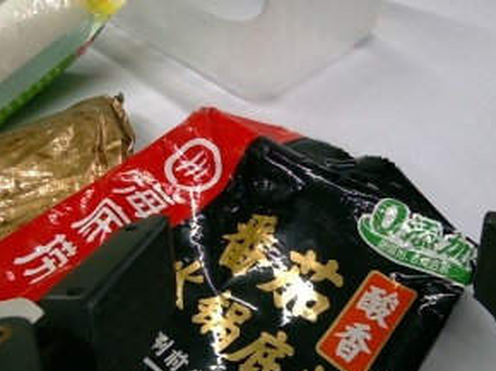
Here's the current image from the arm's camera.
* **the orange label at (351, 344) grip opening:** 15 mm.
